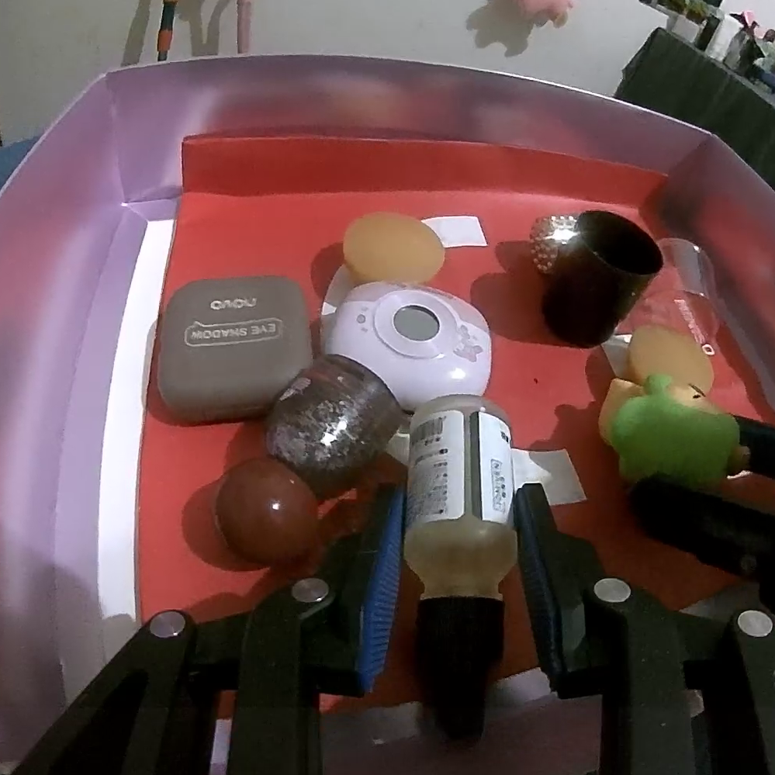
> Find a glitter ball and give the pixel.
(x=334, y=422)
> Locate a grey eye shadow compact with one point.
(x=233, y=348)
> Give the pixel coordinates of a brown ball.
(x=266, y=511)
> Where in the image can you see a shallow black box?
not visible
